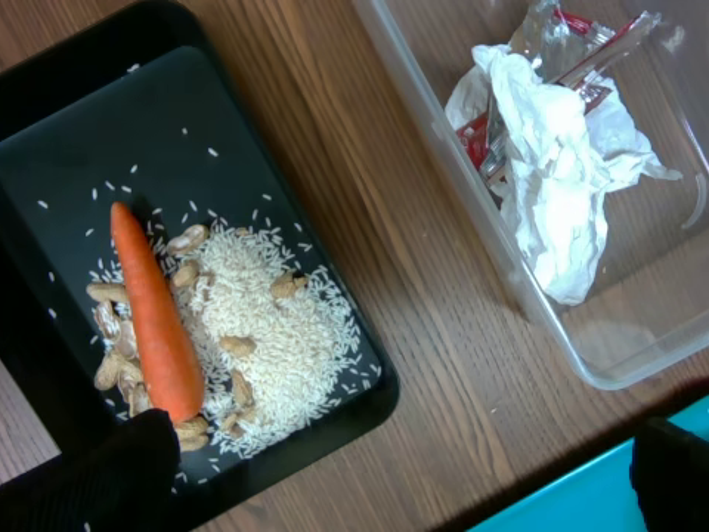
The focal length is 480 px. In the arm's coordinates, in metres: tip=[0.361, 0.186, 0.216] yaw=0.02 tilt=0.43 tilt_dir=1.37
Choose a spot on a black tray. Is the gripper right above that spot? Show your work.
Black tray: pixel (81, 116)
Where the gripper would land: (372, 304)
Offset right in the picture ≈ -0.179 m
Offset up in the picture ≈ 0.117 m
Picture right, in the arm's axes = (cos(yaw), sin(yaw)) = (cos(0.02), sin(0.02)) = (1.000, 0.020)
Picture up, in the arm's axes = (-sin(yaw), cos(yaw)) = (-0.020, 1.000)
Move = offset right × picture right + offset up × picture up = -0.179 × (1.000, 0.020) + 0.117 × (-0.020, 1.000) = (-0.181, 0.113) m
Goal = tip + move = (0.361, 0.186) + (-0.181, 0.113) = (0.180, 0.299) m
Length of the move = √((-0.181)² + 0.113²) = 0.213 m
Lined up (within 0.02 m)? 0.213 ≥ 0.02, so no
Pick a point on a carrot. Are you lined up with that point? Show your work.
Carrot: pixel (173, 377)
Where the gripper would land: (372, 304)
Offset right in the picture ≈ -0.117 m
Offset up in the picture ≈ -0.040 m
Picture right, in the arm's axes = (cos(yaw), sin(yaw)) = (cos(0.02), sin(0.02)) = (1.000, 0.020)
Picture up, in the arm's axes = (-sin(yaw), cos(yaw)) = (-0.020, 1.000)
Move = offset right × picture right + offset up × picture up = -0.117 × (1.000, 0.020) + (-0.040) × (-0.020, 1.000) = (-0.116, -0.042) m
Goal = tip + move = (0.361, 0.186) + (-0.116, -0.042) = (0.245, 0.144) m
Length of the move = √((-0.116)² + (-0.042)²) = 0.123 m
Lined up (within 0.02 m)? 0.123 ≥ 0.02, so no
